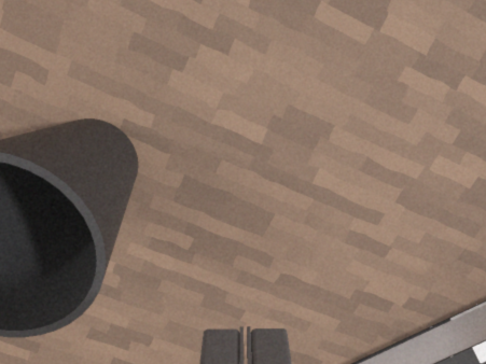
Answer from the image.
<question>Say whether the surface at [424, 293] is located less than 40cm from the camera that shot this.</question>
<answer>Yes.</answer>
<question>From this vantage point, how far off is the cup near [16, 226]? Tell me briefly.</question>
<answer>Looking through the camera, the cup near [16, 226] is about 18.6cm away.</answer>
<question>the depth at the surface at [216, 60]? Tell me briefly.</question>
<answer>The distance between the lens and the surface at [216, 60] is 21.2cm.</answer>
<question>So how far is the surface at [425, 97] from the cup near [16, 226]? Tell me briefly.</question>
<answer>The real-world distance between the surface at [425, 97] and the cup near [16, 226] is approximately 21.2cm.</answer>
<question>For this image, determine the depth of the surface at [425, 97]. Tell me briefly.</question>
<answer>From the lens, the surface at [425, 97] is about 22.1cm away.</answer>
<question>distance from the surface at [320, 164] to the surface at [195, 187]? Tell me briefly.</question>
<answer>The segment joining the surface at [320, 164] and the surface at [195, 187] has a length of 7.2cm.</answer>
